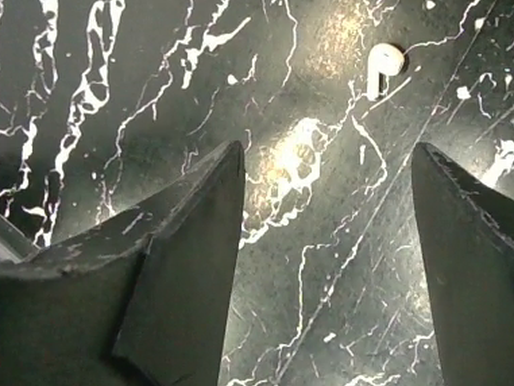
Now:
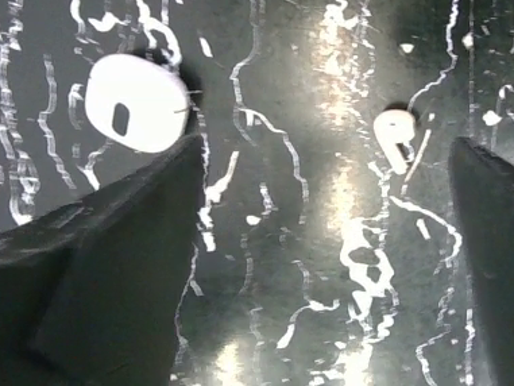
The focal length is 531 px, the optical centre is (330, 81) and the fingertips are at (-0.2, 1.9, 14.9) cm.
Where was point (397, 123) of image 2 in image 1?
[390, 55]
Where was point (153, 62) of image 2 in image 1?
out of view
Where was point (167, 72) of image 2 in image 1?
out of view
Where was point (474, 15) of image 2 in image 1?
[494, 6]
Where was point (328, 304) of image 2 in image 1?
[253, 177]
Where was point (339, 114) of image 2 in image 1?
[348, 29]
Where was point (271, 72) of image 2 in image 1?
out of view
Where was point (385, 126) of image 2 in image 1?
[379, 54]
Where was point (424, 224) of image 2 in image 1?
[364, 151]
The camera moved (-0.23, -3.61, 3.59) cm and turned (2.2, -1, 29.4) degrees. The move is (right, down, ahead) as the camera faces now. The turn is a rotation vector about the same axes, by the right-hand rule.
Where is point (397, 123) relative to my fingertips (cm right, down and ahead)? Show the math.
In image 1: (390, 55)
Lens distortion: small
Without the rotation = (390, 55) rotated by (-2.2, 1, -29.4) degrees = (383, 46)
Shift in y = 46 − 123 = -77 px
Pixels from centre = 46 − 81 = -35 px
Depth = (focal length × move down − pixels from centre × move ahead) / shift = (531 × (-3.61) − (-35) × 3.59) / (-77) = (-1916.91 − (-125.65)) / (-77) = -1791.26 / (-77) = 23.3 cm
Right of the camera = (x − centre x) × depth / focal length = (397 − 330) × 23.3 / 531 = 2.9 cm
Down from the camera = (y − centre y) × depth / focal length = (123 − 81) × 23.3 / 531 = 1.8 cm
Offset = (right, down, depth) − fingertips = (2.9, 1.8, 23.3) − (-0.2, 1.9, 14.9) = (3.1, -0.1, 8.4) cm
Between the fingers? no
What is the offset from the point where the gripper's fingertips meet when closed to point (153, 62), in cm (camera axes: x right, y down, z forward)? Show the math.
In image 1: out of view, so can't triangulate
Estimated depth ≈ 27.0 cm
Right of the camera = (x − centre x) × depth / focal length = (153 − 330) × 27.0 / 531 = -9.0 cm
Down from the camera = (y − centre y) × depth / focal length = (62 − 81) × 27.0 / 531 = -1.0 cm
Offset = (right, down, depth) − fingertips = (-9.0, -1.0, 27.0) − (-0.2, 1.9, 14.9) = (-8.8, -2.9, 12.1) cm
Between the fingers? no
